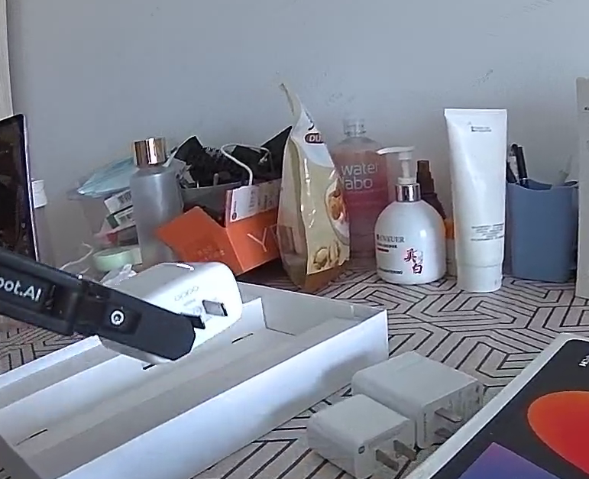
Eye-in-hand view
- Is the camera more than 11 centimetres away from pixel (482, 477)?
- Yes
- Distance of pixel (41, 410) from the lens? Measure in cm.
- 34.9 centimetres or so.
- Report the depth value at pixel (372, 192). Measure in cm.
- Maybe 67.7 centimetres.
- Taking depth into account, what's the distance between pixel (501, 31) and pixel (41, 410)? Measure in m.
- The distance is about 0.602 metres.
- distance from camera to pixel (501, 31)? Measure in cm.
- Somewhere near 60.7 centimetres.
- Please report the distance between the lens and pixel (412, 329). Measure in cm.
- It's 47.0 centimetres away.
